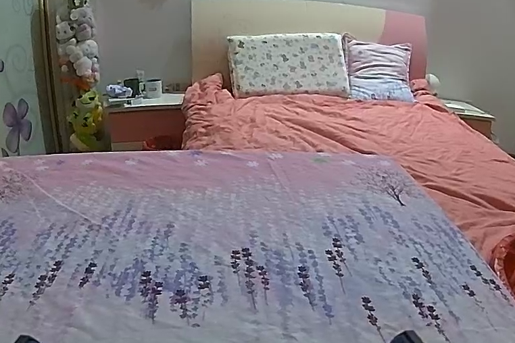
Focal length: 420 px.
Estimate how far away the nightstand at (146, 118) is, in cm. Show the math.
Actual span: about 22.0 cm
Endpoints: (143, 98), (150, 139)
Apparent span = sqrt((150 - 143)^2 + (139 - 98)^2) = 42 px
Distance from the camera = focal length * actual span / apparent span = 420 * 22.0 / 42 = 220.0 cm
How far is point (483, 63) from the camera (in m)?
2.33
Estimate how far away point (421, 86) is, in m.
2.22
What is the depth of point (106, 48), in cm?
220.1
